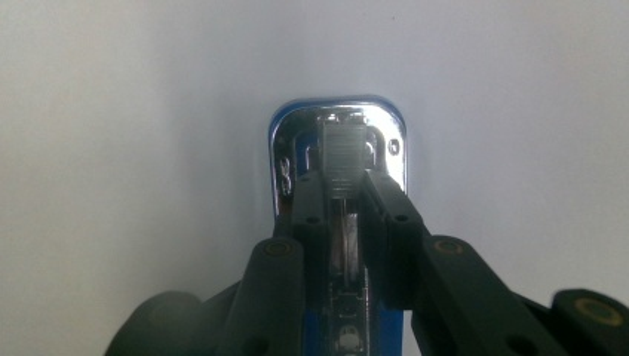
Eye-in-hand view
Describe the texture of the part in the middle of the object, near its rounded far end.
It has fine ridges running side to side across it.
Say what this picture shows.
A dark gripper is reaching over a shiny silver and blue object, which looks like a stapler, on a plain pale surface.
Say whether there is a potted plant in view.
No, there isn't one.
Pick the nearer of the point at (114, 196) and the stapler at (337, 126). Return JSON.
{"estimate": "stapler at (337, 126)"}
